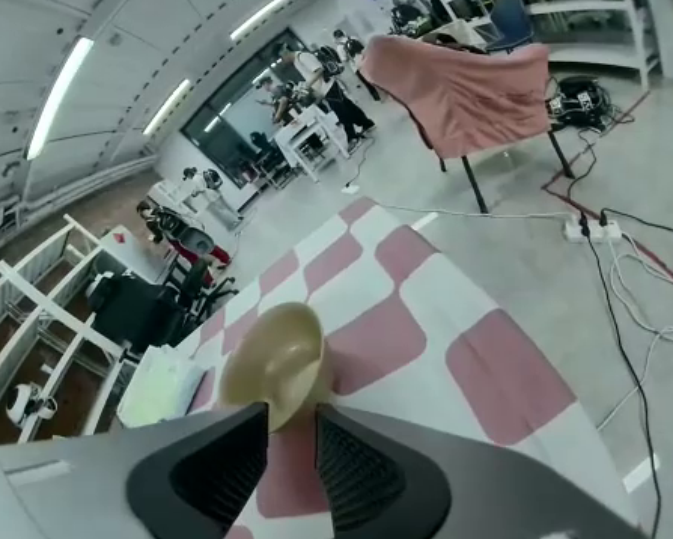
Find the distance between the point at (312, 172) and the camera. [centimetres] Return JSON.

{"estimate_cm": 280.6}

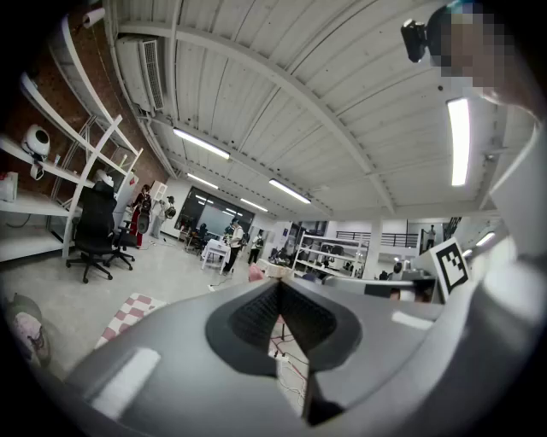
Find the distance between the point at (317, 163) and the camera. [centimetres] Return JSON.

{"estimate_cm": 226.1}

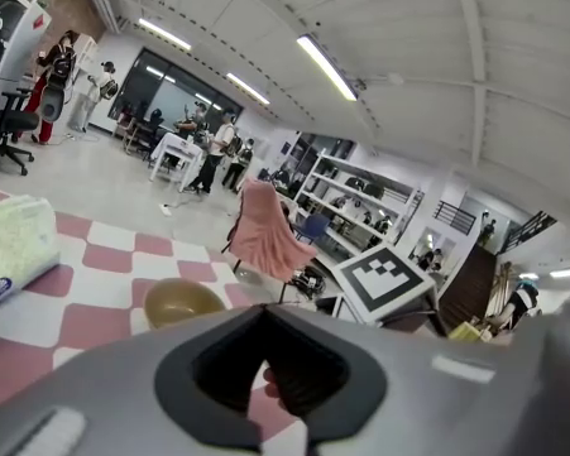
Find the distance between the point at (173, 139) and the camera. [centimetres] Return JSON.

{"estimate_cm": 228.7}

